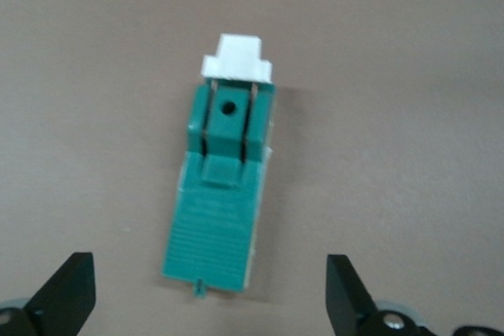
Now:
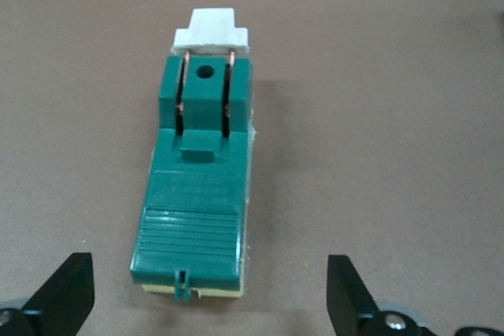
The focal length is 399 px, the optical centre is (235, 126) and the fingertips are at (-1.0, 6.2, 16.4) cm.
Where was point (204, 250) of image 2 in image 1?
[218, 265]
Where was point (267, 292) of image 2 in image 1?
[269, 284]
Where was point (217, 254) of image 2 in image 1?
[228, 270]
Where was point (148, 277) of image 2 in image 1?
[173, 278]
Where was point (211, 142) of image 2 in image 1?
[230, 169]
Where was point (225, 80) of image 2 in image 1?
[246, 115]
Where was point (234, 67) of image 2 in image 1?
[255, 104]
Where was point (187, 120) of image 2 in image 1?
[211, 146]
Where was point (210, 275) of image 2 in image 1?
[222, 286]
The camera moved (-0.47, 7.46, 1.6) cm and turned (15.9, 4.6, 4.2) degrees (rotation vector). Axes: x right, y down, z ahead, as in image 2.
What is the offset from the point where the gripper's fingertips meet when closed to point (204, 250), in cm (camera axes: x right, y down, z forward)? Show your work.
In image 1: (218, 265)
Lens distortion: small
With the camera's turn undone = (218, 265) rotated by (-15.9, -4.6, -4.2) degrees = (197, 410)
Shift in y = 410 - 250 = 160 px
Pixels from centre = 410 - 126 = 284 px
Depth = (focal length × move down - pixels from centre × move ahead) / shift = (399 × 7.46 - 284 × 1.6) / 160 = (2976.54 - 454.4) / 160 = 2522.14 / 160 = 15.8 cm
Right of the camera = (x - centre x) × depth / focal length = (204 - 235) × 15.8 / 399 = -1.2 cm
Down from the camera = (y - centre y) × depth / focal length = (250 - 126) × 15.8 / 399 = 4.9 cm
From the fingertips = (right, down, depth) - fingertips = (-1.2, 4.9, 15.8) - (-1.0, 6.2, 16.4) = (-0.2, -1.3, -0.6) cm
Would closing now pinch that exact spot? maybe
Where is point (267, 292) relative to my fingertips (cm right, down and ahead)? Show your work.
In image 1: (269, 284)
Lens distortion: small
With the camera's turn undone = (269, 284) rotated by (-15.9, -4.6, -4.2) degrees = (258, 428)
Shift in y = 428 - 292 = 136 px
Pixels from centre = 428 - 126 = 302 px
Depth = (focal length × move down - pixels from centre × move ahead) / shift = (399 × 7.46 - 302 × 1.6) / 136 = (2976.54 - 483.2) / 136 = 2493.34 / 136 = 18.3 cm
Right of the camera = (x - centre x) × depth / focal length = (267 - 235) × 18.3 / 399 = 1.5 cm
Down from the camera = (y - centre y) × depth / focal length = (292 - 126) × 18.3 / 399 = 7.6 cm
From the fingertips = (right, down, depth) - fingertips = (1.5, 7.6, 18.3) - (-1.0, 6.2, 16.4) = (2.5, 1.4, 1.9) cm
Would closing now pinch that exact spot? no
